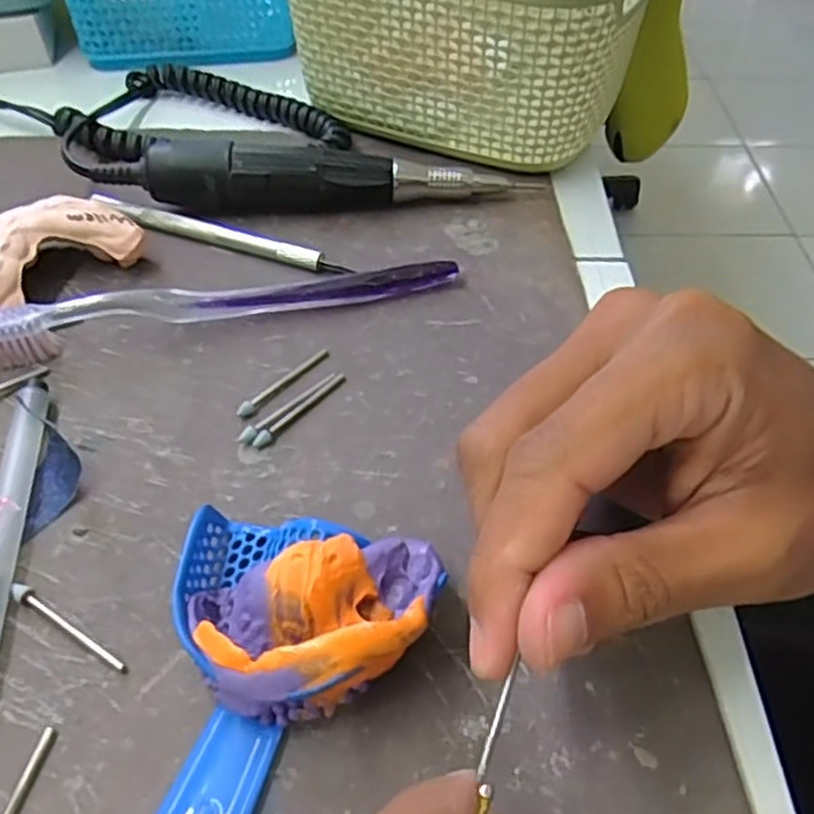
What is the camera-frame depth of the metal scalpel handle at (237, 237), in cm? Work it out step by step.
Edges: (110, 207), (350, 270)
True span parallel to the image plane ≈ 10.6 cm
Span in the image = sqrt((350 - 110)^2 + (270 - 207)^2) = 248 px
Focal length ≈ 740 px
Distance = focal length * true span / span in the image = 740 * 10.6 / 248 = 31.6 cm
